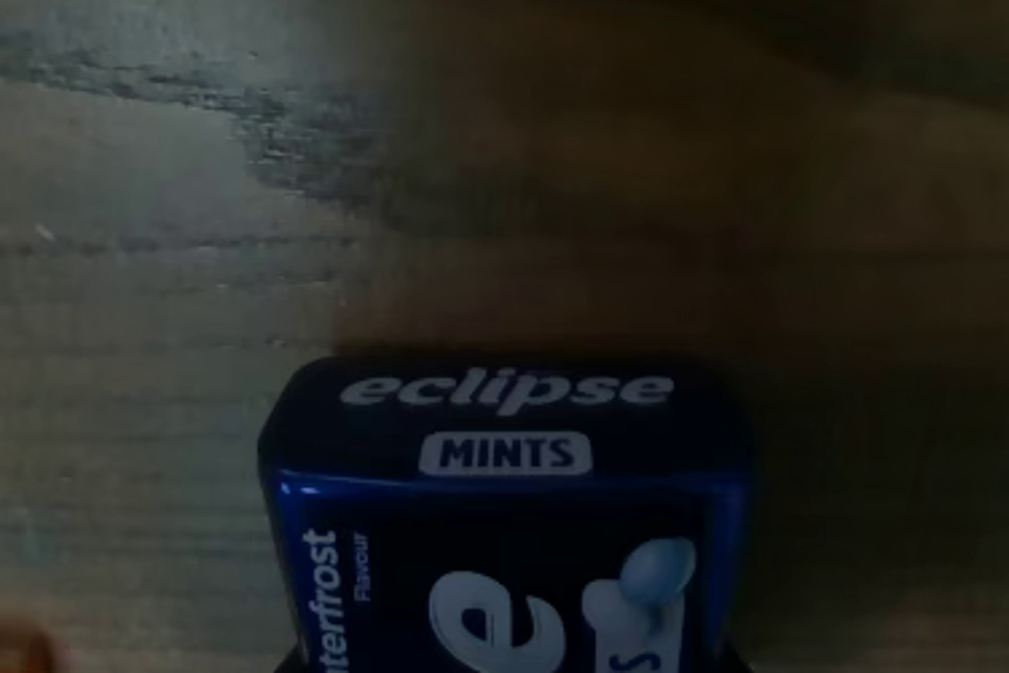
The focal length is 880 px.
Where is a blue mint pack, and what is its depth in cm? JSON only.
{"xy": [508, 494], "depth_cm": 6.4}
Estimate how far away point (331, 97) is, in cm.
7.7
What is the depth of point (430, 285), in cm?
8.3
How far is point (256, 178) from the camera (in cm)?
8.0
